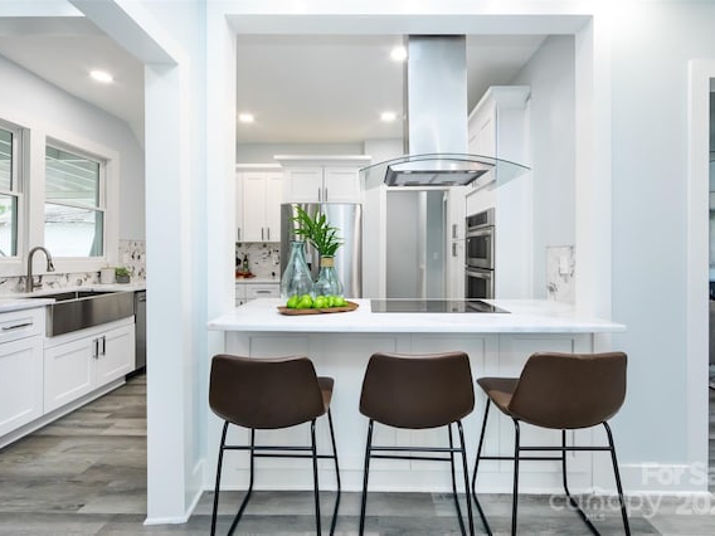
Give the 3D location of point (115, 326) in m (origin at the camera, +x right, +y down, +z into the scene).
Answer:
(-2.12, 0.51, 3.72)

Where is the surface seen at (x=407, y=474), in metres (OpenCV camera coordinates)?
(0.25, 1.05, 2.11)

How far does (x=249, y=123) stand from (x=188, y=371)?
3.51m

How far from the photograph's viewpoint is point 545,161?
2825mm

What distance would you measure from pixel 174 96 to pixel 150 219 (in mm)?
559

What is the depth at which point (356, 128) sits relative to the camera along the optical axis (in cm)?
489

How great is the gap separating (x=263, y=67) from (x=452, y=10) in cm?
181

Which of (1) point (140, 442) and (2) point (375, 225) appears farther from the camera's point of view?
(2) point (375, 225)

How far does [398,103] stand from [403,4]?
2.05 meters

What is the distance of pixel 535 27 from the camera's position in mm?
2137

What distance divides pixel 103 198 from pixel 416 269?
3.84m

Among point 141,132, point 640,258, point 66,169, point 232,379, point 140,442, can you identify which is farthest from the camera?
point 141,132

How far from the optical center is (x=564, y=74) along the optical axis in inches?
99.8

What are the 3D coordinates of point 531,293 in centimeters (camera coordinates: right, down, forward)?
(129, 19, 307)

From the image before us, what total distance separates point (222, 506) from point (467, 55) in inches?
129

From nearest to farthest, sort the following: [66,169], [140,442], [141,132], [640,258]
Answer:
[640,258] < [140,442] < [66,169] < [141,132]

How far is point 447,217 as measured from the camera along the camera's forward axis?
4898 mm

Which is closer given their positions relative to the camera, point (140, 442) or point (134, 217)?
point (140, 442)

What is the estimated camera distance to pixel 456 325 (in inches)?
71.6

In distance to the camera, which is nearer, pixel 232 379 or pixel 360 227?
pixel 232 379

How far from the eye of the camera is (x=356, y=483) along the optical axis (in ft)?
6.96

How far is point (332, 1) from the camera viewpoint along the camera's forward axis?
206cm

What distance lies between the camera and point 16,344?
2.70m
